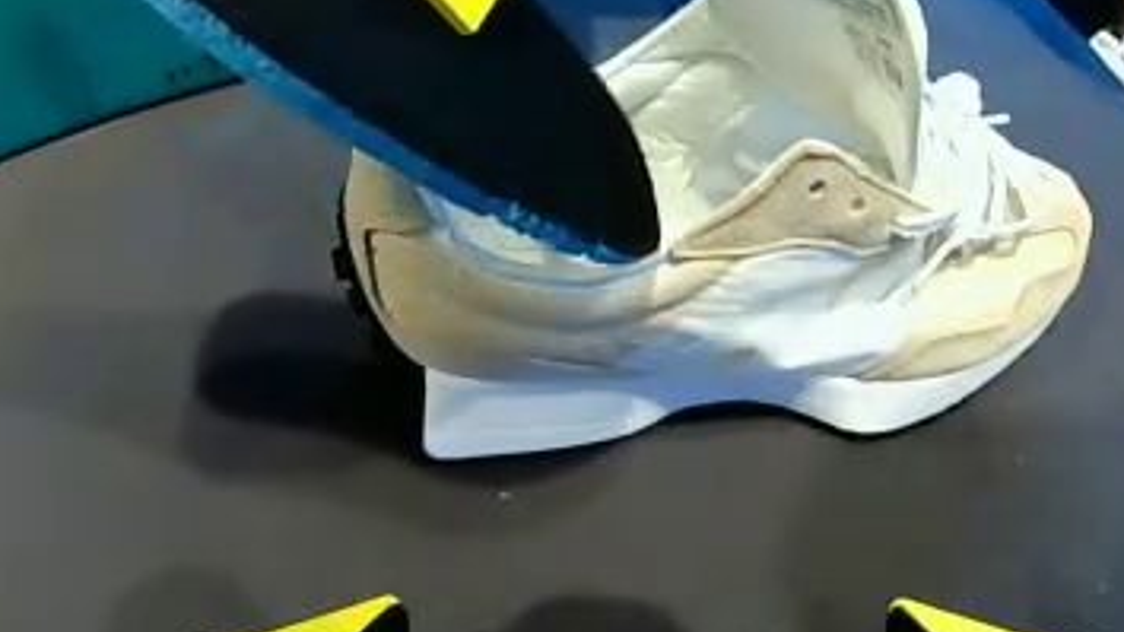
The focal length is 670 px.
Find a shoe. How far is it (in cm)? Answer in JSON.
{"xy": [750, 262], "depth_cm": 17.0}
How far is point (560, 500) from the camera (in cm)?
22.0
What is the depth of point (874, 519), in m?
0.222
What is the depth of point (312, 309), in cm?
25.4
